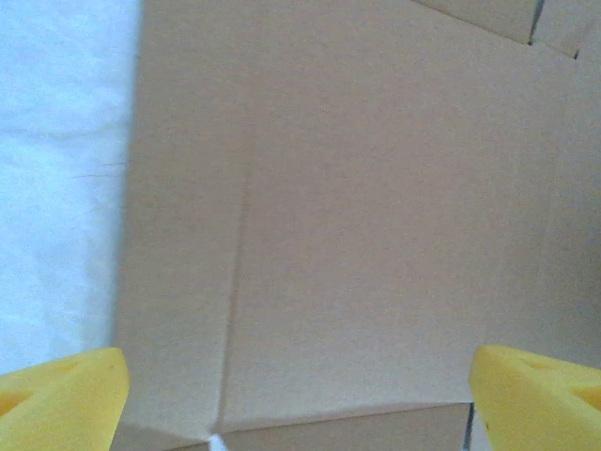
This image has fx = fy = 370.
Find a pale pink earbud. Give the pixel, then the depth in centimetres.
No pale pink earbud in this image

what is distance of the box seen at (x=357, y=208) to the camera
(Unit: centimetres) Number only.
16.2

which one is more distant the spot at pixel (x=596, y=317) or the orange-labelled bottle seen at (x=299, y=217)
Not in this picture

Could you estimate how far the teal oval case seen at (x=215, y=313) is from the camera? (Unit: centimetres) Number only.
No teal oval case in this image

